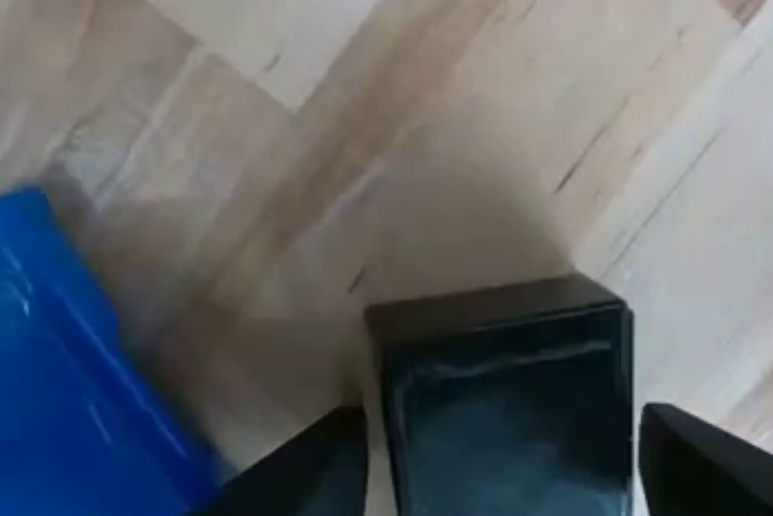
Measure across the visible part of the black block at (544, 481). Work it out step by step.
Real size ~ 3.4 cm
Edge pixels: (396, 503), (632, 469)
Apparent size = sqrt((632 - 396)**2 + (503 - 469)**2) = 238 px
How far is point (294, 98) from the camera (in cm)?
9.2
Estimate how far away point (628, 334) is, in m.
0.097
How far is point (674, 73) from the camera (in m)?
0.103
